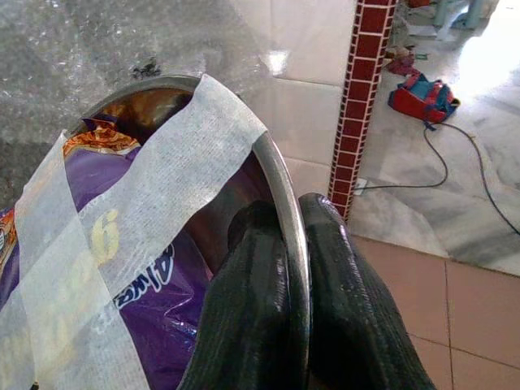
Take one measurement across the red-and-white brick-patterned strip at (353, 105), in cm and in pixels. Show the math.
True size ≈ 7.1 cm
Edges: (341, 103), (371, 109)
Apparent size = √((371 − 341)² + (109 − 103)²) = 31 px
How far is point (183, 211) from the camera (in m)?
0.097
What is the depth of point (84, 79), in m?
0.278
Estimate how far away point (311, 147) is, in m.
0.902
